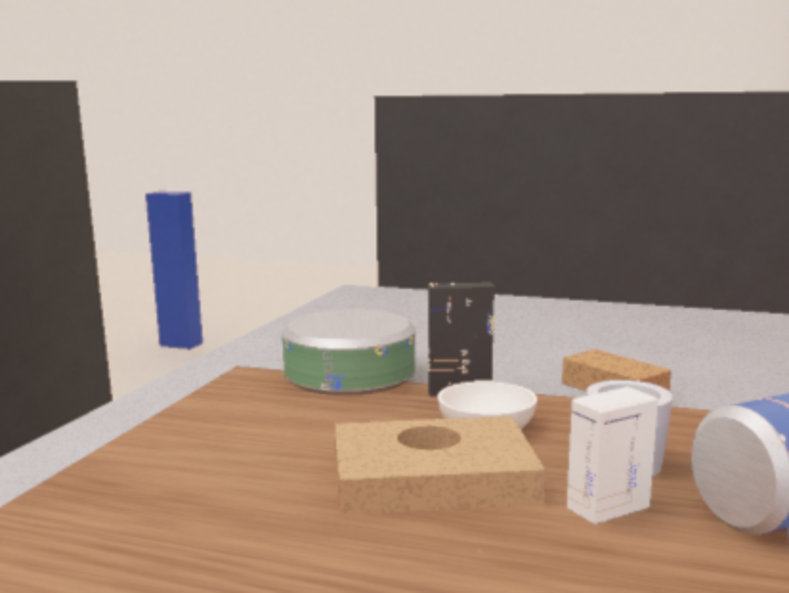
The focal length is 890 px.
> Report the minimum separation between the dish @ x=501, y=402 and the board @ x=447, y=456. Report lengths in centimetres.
0.4 cm
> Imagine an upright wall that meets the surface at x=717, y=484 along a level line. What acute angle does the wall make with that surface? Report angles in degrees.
0 deg
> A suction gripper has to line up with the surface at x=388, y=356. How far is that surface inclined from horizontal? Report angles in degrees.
90 deg
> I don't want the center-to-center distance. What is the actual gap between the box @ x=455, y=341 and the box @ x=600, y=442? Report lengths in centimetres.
14.4 cm
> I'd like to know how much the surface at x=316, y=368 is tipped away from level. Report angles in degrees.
90 deg
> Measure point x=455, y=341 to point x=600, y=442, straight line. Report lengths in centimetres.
17.3 cm
